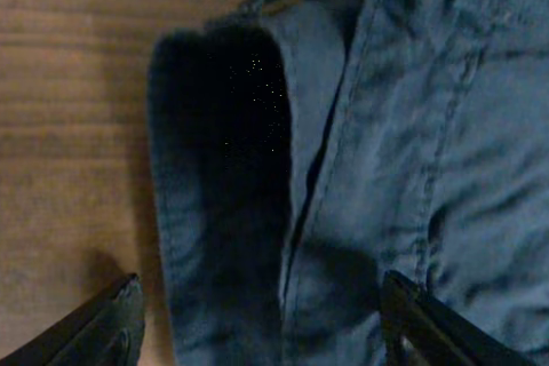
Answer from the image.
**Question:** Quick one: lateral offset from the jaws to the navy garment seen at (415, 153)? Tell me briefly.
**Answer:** Maybe 4.1 centimetres to the right.

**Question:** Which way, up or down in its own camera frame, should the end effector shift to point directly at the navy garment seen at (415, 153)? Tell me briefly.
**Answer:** Up, in the image.

